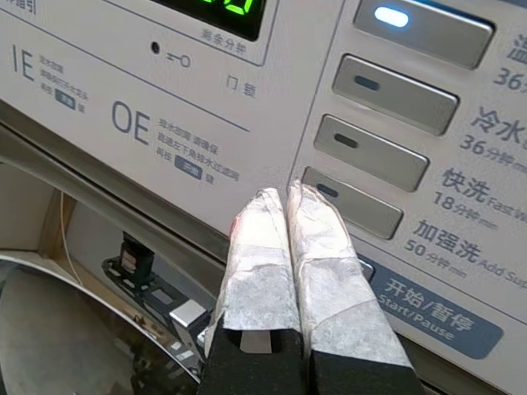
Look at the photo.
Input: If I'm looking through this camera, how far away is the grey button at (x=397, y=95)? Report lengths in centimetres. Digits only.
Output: 11.4
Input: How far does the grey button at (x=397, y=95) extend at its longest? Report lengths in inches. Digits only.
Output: 1.1
